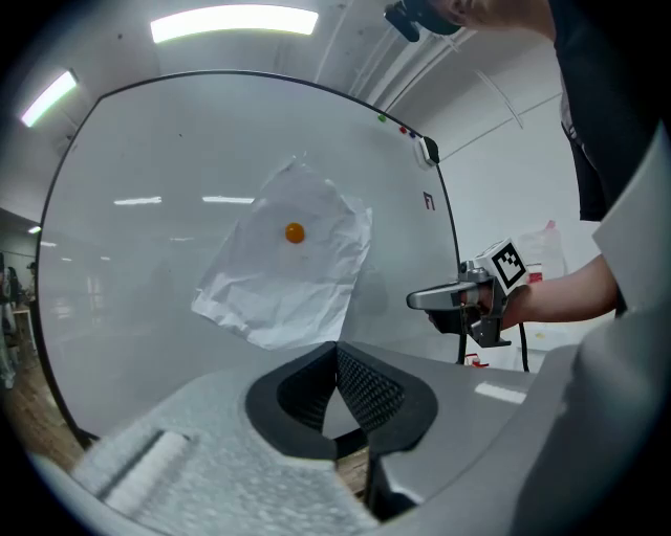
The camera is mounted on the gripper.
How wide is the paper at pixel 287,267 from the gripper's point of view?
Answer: Just about 21.3 cm.
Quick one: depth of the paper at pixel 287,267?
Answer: 23.8 cm or so.
